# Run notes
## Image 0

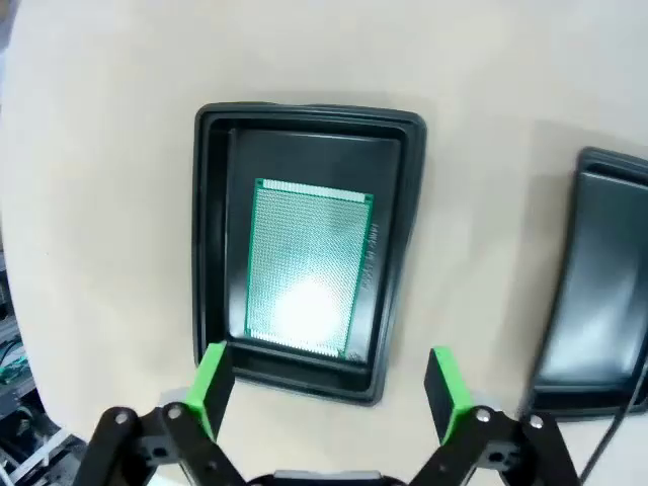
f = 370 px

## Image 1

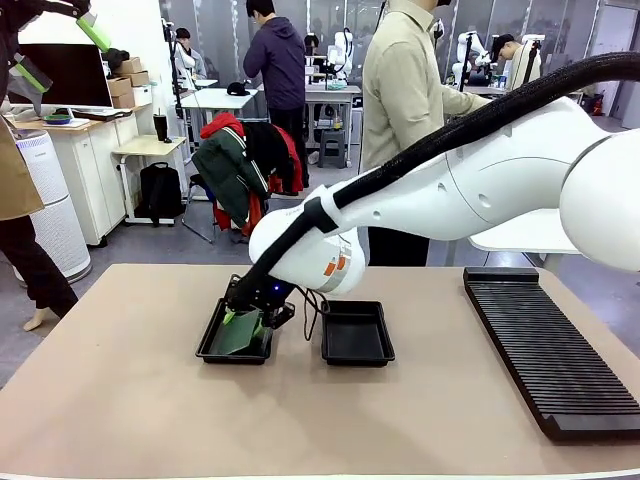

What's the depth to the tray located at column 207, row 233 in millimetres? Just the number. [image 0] 234
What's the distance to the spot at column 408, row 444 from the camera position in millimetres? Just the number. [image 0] 270
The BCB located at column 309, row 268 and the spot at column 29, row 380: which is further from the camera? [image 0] spot at column 29, row 380
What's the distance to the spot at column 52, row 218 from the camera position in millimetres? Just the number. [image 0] 296
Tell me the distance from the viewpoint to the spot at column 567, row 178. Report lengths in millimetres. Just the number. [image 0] 198
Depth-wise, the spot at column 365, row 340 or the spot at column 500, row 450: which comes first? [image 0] spot at column 500, row 450
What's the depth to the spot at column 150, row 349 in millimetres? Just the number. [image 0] 301
